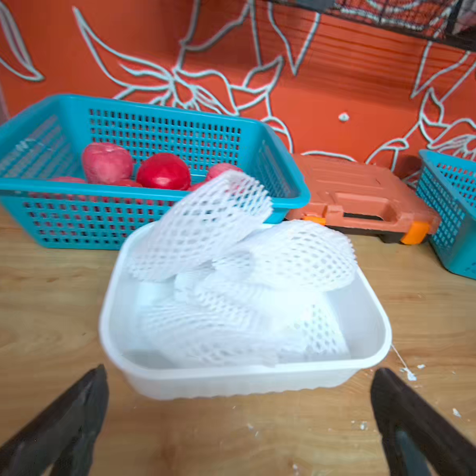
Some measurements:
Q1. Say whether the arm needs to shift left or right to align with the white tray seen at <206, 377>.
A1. left

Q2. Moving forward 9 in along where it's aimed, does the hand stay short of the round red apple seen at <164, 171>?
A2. Yes.

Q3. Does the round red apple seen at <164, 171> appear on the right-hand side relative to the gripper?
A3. No.

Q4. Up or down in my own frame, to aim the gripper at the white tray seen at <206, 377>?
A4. Down.

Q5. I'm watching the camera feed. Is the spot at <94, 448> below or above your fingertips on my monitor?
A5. Below.

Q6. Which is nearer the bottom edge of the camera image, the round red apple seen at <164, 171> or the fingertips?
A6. The fingertips.

